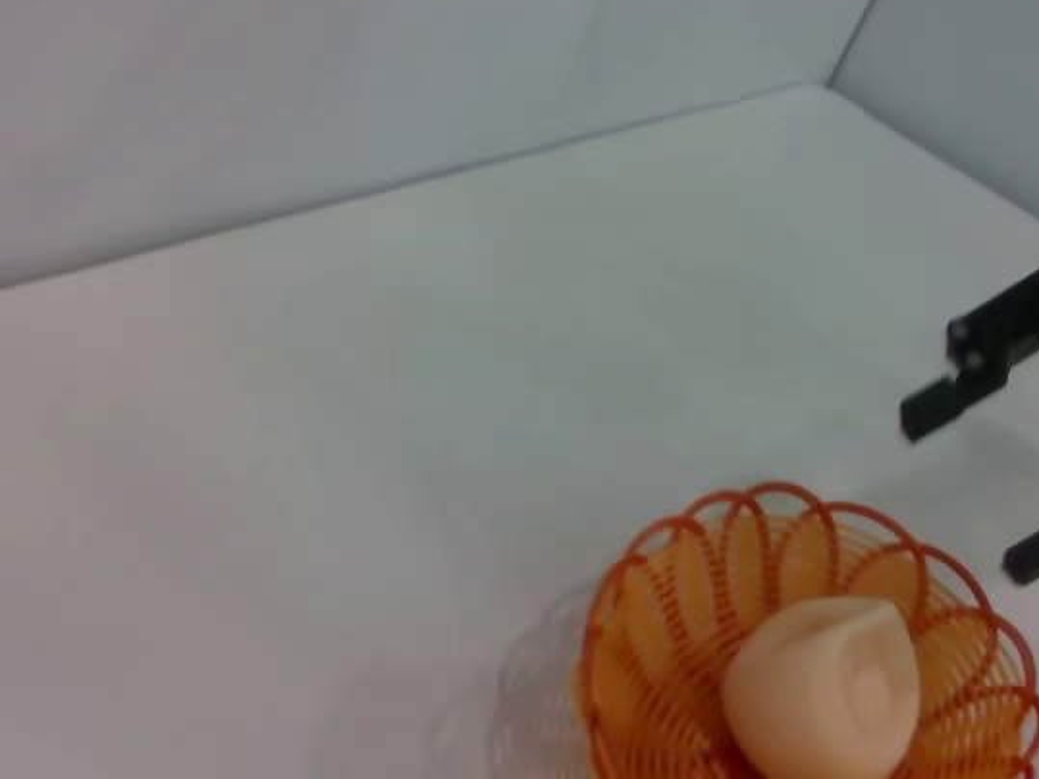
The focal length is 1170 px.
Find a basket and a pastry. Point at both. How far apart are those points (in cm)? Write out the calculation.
Basket: pixel (656, 612), depth ≈ 37.8 cm
Pastry: pixel (827, 693), depth ≈ 34.4 cm
Difference in the image plane ≈ 5.1 cm
Depth difference = 37.8 - 34.4 = 3.4 cm
Straight-line distance = sqrt(difference in the image plane^2 + depth difference^2) = sqrt(5.1^2 + 3.4^2) = 6.1 cm
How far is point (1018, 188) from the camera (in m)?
0.903
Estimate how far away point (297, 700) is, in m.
0.342
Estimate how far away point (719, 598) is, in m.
0.400
